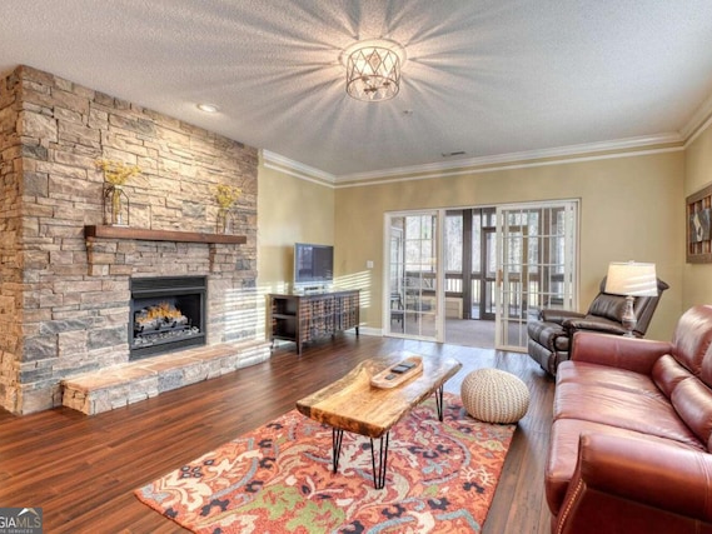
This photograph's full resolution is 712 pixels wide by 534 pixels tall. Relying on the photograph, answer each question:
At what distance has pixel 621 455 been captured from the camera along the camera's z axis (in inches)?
44.0

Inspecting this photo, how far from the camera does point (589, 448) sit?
1148mm

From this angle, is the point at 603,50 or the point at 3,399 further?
the point at 3,399

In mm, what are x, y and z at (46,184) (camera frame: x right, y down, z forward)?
(-2503, -670, 3036)

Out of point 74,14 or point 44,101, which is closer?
point 74,14

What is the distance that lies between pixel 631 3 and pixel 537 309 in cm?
357

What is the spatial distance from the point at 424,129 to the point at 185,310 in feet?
11.4

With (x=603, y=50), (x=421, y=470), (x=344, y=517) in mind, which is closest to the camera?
(x=344, y=517)

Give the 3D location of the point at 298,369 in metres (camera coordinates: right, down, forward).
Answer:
(-0.65, 1.17, 4.20)

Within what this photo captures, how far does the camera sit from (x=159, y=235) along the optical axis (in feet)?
12.0

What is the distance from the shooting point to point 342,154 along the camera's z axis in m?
5.13

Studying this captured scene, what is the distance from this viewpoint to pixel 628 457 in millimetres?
1111

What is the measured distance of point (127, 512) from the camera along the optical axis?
6.03 ft

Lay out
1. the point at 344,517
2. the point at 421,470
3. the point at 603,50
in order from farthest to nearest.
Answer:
the point at 603,50 → the point at 421,470 → the point at 344,517

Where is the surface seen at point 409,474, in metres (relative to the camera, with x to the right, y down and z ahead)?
(0.31, 1.20, 2.12)

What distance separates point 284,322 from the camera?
16.9ft

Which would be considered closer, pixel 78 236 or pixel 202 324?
pixel 78 236

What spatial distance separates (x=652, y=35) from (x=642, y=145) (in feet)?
7.95

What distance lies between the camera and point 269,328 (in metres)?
5.17

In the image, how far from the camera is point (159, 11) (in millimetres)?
2262

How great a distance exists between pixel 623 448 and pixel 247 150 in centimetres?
479

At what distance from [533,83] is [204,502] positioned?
3705 mm

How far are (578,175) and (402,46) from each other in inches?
131
